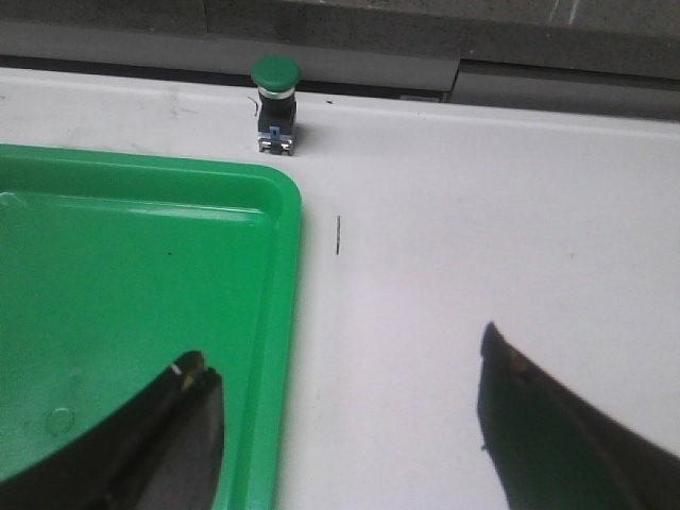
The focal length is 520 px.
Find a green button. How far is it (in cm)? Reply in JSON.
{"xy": [274, 73], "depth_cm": 40.1}
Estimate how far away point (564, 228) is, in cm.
43.5
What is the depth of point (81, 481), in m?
0.067
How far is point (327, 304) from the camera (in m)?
0.375
